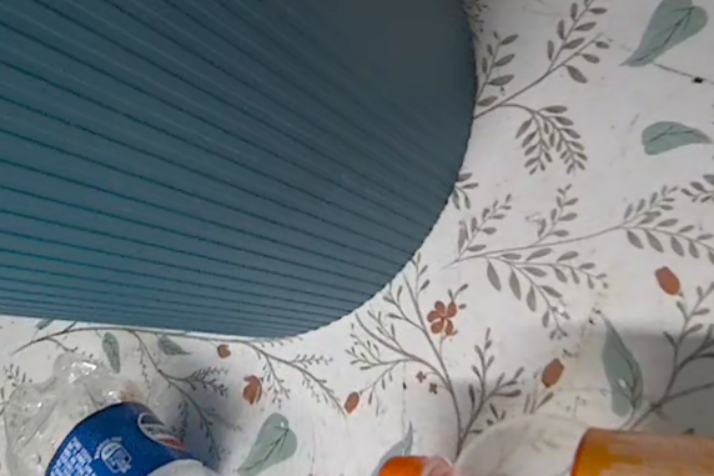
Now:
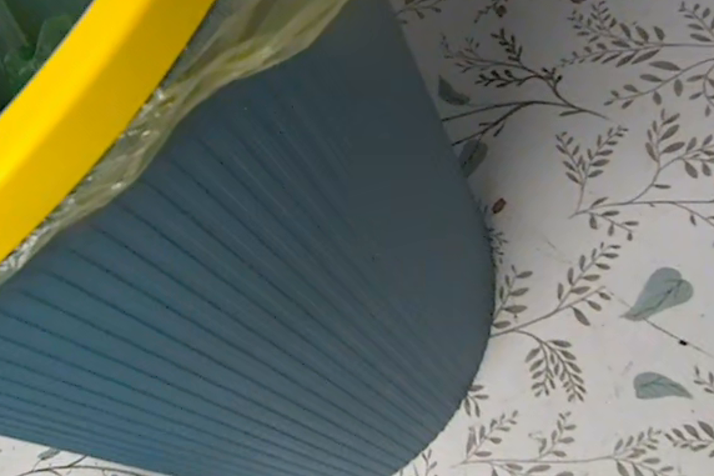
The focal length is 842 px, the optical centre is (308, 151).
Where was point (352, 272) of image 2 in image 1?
[227, 39]
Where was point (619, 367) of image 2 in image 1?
[624, 124]
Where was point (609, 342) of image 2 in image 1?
[611, 97]
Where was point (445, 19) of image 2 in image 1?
out of view
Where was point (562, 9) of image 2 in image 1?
out of view
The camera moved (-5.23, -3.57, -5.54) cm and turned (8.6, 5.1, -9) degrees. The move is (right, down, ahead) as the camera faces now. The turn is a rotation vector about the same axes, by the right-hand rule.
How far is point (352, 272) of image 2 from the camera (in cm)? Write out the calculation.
In image 1: (227, 39)
Lens distortion: small, but non-square pixels can throw off triangulation
Depth by eye: about 27.2 cm
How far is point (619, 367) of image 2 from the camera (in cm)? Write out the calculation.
In image 1: (624, 124)
Lens distortion: small, but non-square pixels can throw off triangulation
Depth by eye: about 37.1 cm
